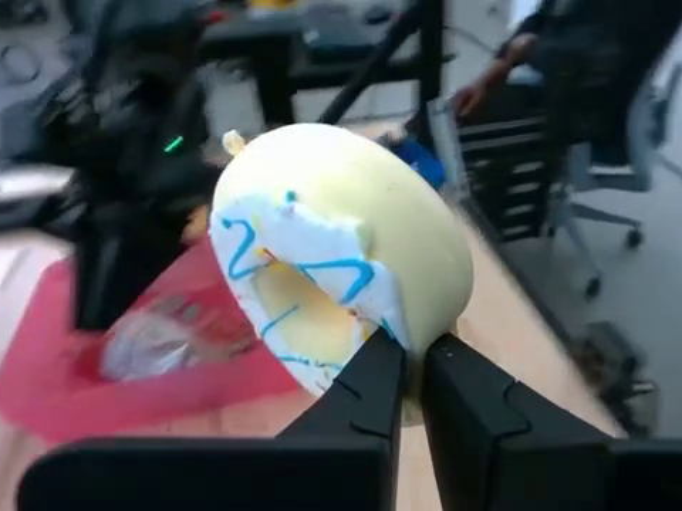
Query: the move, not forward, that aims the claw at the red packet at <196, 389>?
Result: 15.0 cm left; 17.0 cm down.
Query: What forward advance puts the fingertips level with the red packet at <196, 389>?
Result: About 21.5 cm.
